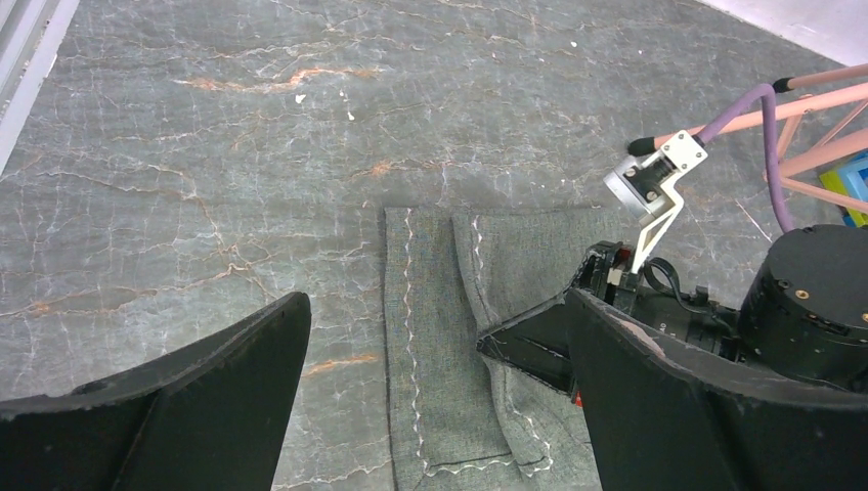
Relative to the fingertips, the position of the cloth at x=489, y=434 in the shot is lower.
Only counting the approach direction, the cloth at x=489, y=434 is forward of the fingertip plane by 3.5 centimeters.
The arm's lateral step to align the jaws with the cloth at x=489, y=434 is 4.4 centimeters right.
